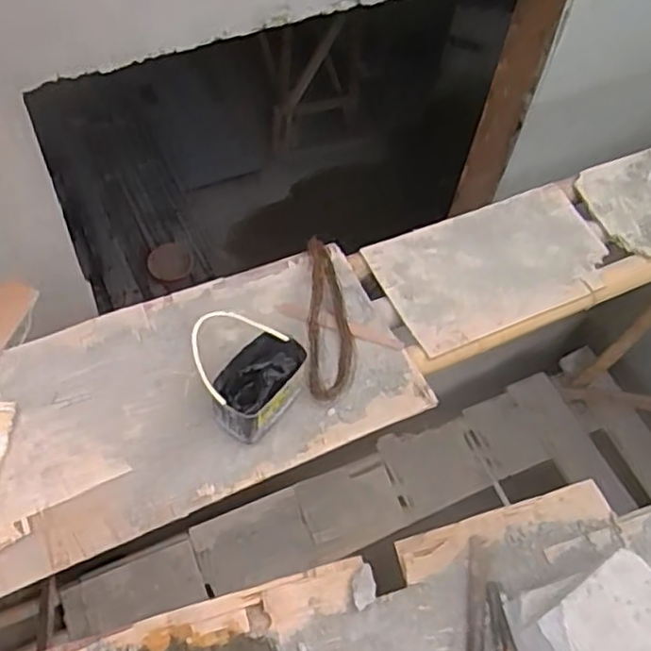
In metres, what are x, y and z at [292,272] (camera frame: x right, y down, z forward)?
(-0.076, -0.121, 1.561)

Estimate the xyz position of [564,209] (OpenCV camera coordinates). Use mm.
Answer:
(598, -289, 1717)

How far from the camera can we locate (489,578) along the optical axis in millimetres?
1245

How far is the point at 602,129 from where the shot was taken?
2269mm

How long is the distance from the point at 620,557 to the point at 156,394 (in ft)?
2.914

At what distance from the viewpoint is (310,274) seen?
1553 millimetres

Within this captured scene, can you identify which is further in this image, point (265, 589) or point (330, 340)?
point (330, 340)

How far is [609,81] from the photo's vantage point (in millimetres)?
2156

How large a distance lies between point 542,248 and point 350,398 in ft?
2.004

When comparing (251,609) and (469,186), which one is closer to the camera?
(251,609)

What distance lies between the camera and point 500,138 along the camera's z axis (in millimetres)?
2107

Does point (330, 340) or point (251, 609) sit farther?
point (330, 340)

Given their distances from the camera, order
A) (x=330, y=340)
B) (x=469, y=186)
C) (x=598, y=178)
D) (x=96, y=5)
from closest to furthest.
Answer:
(x=96, y=5) < (x=330, y=340) < (x=598, y=178) < (x=469, y=186)

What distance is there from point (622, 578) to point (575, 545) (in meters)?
0.214

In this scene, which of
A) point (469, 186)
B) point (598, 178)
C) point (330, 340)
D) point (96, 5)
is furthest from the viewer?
point (469, 186)

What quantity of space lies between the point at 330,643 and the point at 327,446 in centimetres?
35.5

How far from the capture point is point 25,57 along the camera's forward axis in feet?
3.918

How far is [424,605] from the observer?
1.221 meters

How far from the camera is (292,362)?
4.312 ft

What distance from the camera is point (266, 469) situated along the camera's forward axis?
1.318 meters

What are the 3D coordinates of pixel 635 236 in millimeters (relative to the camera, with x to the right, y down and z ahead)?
(772, -222, 1710)

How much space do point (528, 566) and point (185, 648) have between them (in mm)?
627

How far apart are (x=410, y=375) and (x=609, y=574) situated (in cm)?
54.0
